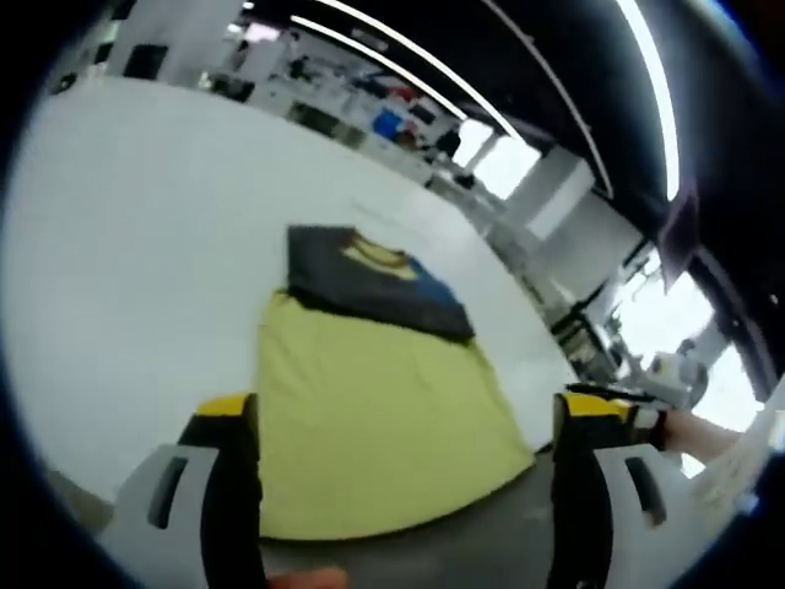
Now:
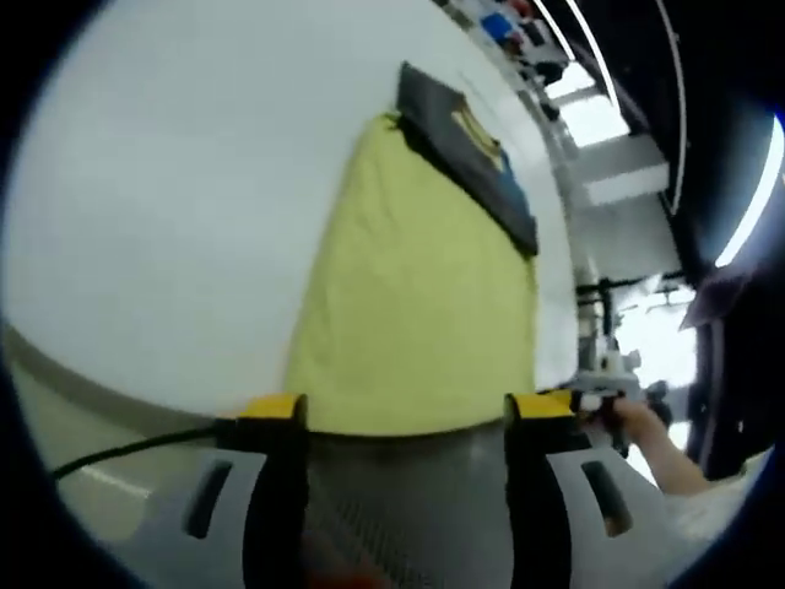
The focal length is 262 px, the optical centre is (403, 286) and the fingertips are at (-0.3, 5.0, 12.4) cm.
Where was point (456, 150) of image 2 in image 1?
[354, 289]
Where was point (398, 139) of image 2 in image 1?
[293, 306]
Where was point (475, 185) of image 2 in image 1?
[383, 311]
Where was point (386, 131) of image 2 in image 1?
[281, 304]
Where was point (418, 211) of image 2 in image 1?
[328, 360]
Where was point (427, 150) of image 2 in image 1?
[324, 304]
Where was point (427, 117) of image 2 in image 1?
[316, 274]
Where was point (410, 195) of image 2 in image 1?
[316, 350]
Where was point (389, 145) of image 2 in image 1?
[286, 315]
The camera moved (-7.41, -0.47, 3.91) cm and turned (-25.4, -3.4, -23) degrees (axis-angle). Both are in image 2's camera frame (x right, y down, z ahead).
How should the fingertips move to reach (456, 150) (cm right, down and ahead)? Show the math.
In image 1: (354, 289)
Lens distortion: too large to triangulate
Depth ~ 26.7 cm
Right of the camera ~ 6.1 cm
Down from the camera ~ -15.7 cm
From the fingertips = (right, down, depth) - fingertips = (6.1, -15.7, 26.7) - (-0.3, 5.0, 12.4) = (6.4, -20.7, 14.3) cm
Between the fingers? no
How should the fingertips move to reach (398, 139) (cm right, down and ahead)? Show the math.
In image 1: (293, 306)
Lens distortion: too large to triangulate
Depth ~ 20.3 cm
Right of the camera ~ -0.5 cm
Down from the camera ~ -12.9 cm
From the fingertips = (right, down, depth) - fingertips = (-0.5, -12.9, 20.3) - (-0.3, 5.0, 12.4) = (-0.2, -17.9, 7.9) cm
Between the fingers? no
